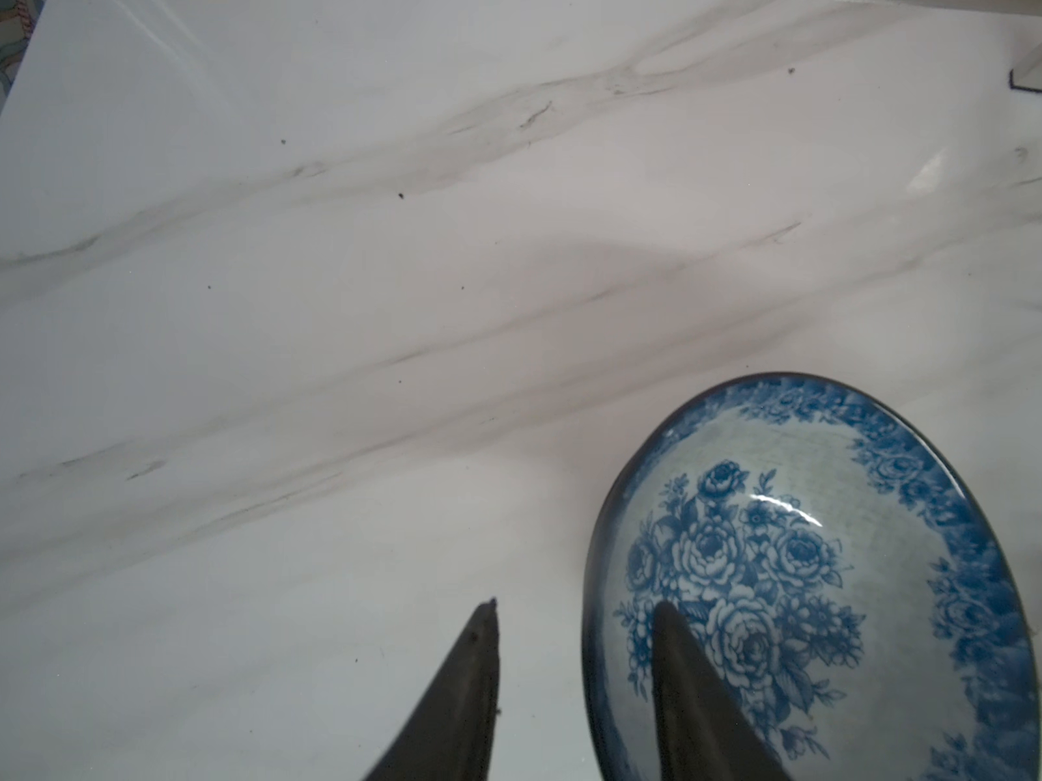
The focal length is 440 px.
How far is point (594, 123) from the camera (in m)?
0.211
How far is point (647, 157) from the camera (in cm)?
20.8
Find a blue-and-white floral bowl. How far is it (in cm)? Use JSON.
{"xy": [788, 516], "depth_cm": 14.4}
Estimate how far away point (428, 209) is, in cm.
20.3
